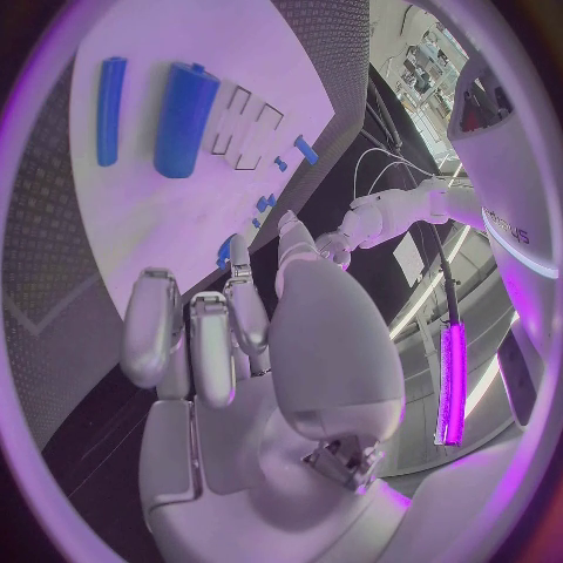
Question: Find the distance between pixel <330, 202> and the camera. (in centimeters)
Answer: Approximately 86.5 cm.

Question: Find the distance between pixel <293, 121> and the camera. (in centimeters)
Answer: Approximately 18.6 cm.

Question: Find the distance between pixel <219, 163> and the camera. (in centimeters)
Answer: Approximately 15.1 cm.

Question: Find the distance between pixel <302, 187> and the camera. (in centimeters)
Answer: Approximately 50.9 cm.

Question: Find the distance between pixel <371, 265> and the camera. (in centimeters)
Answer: Approximately 100.8 cm.

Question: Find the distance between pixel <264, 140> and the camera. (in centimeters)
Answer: Approximately 15.2 cm.

